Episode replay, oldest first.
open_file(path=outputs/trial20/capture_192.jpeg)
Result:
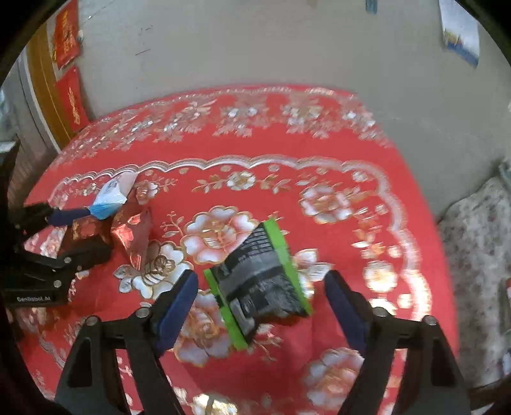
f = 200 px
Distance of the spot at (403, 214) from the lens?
roughly 16.1 centimeters
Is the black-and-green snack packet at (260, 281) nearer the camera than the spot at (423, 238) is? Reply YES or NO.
YES
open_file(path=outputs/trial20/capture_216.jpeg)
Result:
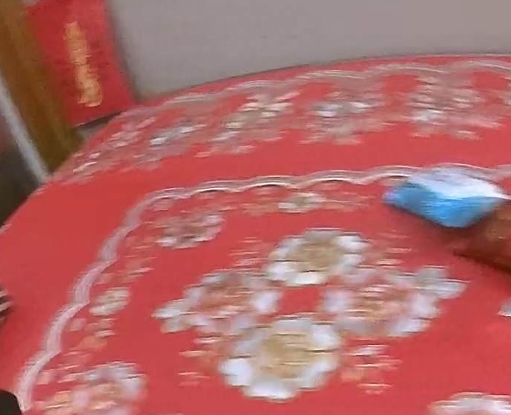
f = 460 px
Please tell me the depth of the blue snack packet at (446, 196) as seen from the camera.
roughly 23.9 centimeters
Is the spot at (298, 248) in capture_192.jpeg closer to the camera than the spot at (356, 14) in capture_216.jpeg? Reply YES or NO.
YES
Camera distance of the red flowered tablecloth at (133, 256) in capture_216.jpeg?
roughly 34.4 centimeters
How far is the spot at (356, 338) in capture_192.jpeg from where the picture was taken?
roughly 6.3 centimeters
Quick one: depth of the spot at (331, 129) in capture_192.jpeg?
roughly 25.3 centimeters
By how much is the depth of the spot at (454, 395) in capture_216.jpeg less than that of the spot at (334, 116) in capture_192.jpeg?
10.8 centimeters
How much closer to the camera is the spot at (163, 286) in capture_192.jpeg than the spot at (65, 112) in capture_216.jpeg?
67.1 centimeters
